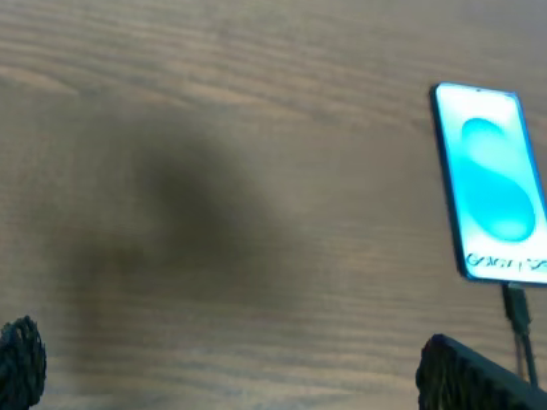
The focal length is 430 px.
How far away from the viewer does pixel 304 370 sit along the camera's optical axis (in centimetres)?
24.4

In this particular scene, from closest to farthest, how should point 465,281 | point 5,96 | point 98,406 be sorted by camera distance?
point 98,406
point 5,96
point 465,281

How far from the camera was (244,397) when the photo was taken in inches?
9.02

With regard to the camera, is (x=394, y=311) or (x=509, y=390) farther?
(x=394, y=311)

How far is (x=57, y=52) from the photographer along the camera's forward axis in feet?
0.908

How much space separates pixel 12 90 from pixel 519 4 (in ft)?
1.484

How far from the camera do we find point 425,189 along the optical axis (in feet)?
1.039

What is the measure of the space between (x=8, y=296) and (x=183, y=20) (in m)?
0.224

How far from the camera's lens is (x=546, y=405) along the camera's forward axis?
69 millimetres

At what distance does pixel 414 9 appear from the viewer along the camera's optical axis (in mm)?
391

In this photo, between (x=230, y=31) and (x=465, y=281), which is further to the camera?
(x=230, y=31)

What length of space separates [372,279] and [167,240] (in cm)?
12.9

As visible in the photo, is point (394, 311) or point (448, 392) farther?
point (394, 311)

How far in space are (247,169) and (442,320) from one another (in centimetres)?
15.6

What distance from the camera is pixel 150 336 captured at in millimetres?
227

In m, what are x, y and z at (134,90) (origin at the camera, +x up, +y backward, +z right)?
(0.076, -0.281, -0.093)

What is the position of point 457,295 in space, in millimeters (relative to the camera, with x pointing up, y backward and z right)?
(-59, -291, 118)

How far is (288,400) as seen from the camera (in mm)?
235

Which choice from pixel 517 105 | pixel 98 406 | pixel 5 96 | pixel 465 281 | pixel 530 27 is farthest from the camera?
pixel 530 27

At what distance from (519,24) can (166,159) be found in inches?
14.20

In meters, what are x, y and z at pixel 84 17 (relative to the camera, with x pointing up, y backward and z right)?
(0.132, -0.293, -0.134)

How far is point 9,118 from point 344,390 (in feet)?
0.839

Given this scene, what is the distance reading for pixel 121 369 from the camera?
217mm
